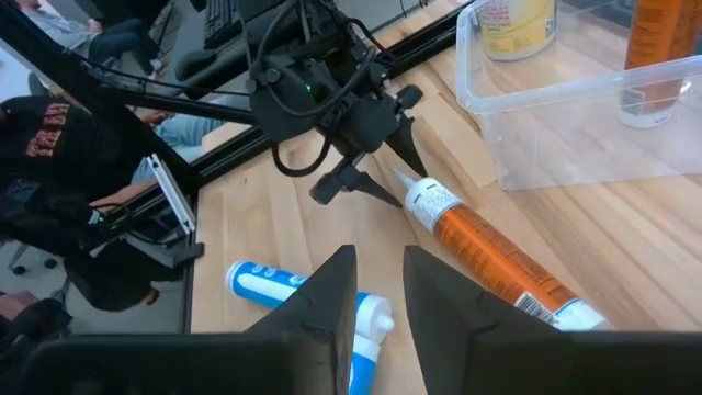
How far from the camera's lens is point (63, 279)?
2373mm

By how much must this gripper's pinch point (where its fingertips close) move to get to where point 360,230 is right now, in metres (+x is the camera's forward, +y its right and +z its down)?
(0.358, 0.005, 0.023)

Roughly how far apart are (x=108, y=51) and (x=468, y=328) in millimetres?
4259

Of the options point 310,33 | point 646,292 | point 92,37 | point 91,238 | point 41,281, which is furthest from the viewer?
point 92,37

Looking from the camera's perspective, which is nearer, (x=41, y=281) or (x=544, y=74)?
(x=544, y=74)

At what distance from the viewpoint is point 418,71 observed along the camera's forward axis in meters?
0.626

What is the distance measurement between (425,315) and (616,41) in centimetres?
57.5

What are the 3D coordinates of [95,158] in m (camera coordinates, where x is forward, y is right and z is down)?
(1.166, -0.835, -0.134)

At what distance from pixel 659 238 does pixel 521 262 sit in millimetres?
132

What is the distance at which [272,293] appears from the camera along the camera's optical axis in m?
0.410

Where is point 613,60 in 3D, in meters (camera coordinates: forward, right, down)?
(0.460, 0.348, -0.181)

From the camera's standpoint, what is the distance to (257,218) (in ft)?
1.871

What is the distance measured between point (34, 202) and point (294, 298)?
77.9 centimetres

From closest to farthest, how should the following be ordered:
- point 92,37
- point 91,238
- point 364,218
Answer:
point 364,218
point 91,238
point 92,37

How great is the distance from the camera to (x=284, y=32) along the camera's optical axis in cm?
36.6

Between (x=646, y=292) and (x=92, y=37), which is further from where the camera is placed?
(x=92, y=37)

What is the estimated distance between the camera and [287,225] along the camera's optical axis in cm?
53.2

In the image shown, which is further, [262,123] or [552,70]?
[552,70]

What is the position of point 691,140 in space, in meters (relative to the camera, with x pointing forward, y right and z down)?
(0.304, 0.297, -0.050)

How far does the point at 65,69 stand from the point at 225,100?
283 millimetres

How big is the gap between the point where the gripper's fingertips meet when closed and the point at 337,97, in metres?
0.263

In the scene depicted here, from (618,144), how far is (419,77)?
358 mm

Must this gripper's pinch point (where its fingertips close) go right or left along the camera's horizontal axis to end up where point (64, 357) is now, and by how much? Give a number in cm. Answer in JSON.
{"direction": "left", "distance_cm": 3.9}

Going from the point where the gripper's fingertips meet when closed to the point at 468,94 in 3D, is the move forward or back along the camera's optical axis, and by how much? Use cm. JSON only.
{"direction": "forward", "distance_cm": 20.6}

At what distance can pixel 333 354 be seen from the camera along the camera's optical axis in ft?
0.201

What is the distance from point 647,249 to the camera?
1.035 ft

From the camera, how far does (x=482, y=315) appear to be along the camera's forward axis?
0.209 ft
